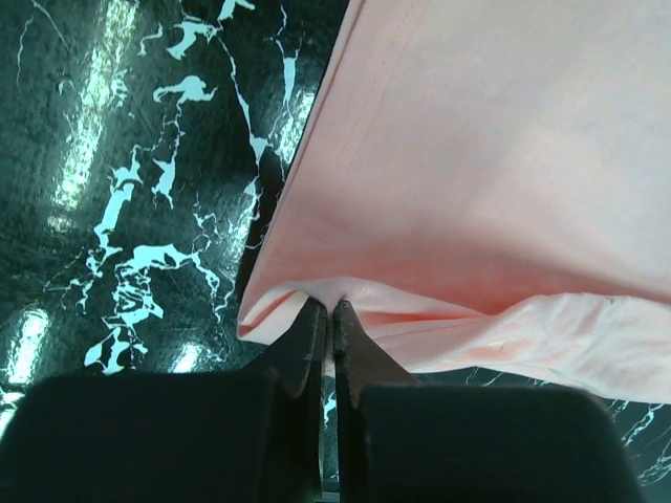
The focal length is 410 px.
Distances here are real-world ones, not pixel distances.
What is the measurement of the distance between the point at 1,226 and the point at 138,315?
0.069 meters

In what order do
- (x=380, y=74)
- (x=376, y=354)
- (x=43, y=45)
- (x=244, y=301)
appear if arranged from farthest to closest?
(x=244, y=301) > (x=380, y=74) > (x=43, y=45) > (x=376, y=354)

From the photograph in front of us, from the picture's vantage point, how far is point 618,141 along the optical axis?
0.725ft

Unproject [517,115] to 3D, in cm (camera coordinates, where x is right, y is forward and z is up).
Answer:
(8.8, 19.9, 6.8)

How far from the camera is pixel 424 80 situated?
7.07 inches

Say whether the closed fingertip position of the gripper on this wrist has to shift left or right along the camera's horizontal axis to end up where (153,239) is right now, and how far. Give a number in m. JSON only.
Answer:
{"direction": "left", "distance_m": 0.082}

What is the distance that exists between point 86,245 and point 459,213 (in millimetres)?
182

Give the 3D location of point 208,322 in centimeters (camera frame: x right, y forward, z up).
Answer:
(-6.9, 21.7, -3.6)

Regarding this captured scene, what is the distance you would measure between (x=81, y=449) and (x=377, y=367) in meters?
0.060

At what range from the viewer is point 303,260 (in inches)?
8.26

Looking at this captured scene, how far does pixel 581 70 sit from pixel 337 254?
14.9 cm

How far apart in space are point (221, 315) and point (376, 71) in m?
0.142

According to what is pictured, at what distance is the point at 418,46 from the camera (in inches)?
6.75

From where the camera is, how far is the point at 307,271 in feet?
0.699

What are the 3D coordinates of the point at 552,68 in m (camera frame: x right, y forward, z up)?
(0.101, 0.191, 0.088)

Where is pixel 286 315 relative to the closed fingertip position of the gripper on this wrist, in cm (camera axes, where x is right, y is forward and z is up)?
(-2.3, 5.1, -1.0)

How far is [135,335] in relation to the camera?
0.210 metres

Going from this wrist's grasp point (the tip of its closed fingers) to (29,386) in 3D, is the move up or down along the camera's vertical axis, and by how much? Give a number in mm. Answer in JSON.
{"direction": "down", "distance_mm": 49}

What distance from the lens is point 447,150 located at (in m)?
0.199

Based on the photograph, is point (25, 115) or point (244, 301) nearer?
point (25, 115)

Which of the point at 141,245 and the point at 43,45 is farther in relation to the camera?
the point at 141,245

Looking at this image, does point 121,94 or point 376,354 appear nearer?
point 376,354

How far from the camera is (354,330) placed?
0.108 meters

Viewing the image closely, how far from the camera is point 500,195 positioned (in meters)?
0.219

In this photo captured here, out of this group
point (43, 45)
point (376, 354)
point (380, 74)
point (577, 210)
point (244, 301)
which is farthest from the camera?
point (577, 210)

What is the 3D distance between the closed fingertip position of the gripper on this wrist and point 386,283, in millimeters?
86

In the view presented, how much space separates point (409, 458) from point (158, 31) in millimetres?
169
